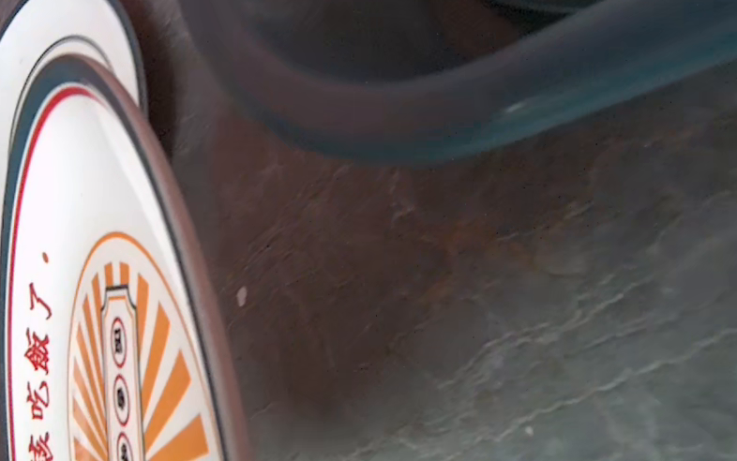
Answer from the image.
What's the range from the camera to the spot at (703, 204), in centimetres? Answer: 17.9
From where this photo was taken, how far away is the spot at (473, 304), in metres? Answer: 0.207
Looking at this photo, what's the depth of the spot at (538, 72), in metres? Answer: 0.114
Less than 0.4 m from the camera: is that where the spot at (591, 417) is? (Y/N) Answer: Y.
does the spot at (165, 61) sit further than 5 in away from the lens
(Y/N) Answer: Y.
